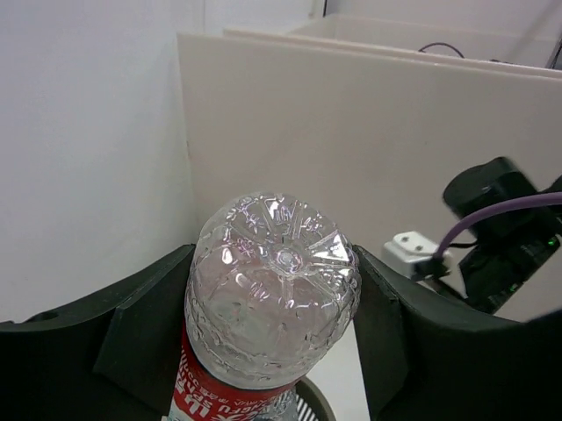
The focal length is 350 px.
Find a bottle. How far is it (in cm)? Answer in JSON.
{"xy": [272, 293], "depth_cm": 10.3}
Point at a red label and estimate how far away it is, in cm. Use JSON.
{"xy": [204, 398], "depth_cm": 13.3}
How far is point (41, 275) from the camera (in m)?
0.56
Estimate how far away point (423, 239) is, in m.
0.33
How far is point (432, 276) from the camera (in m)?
0.31
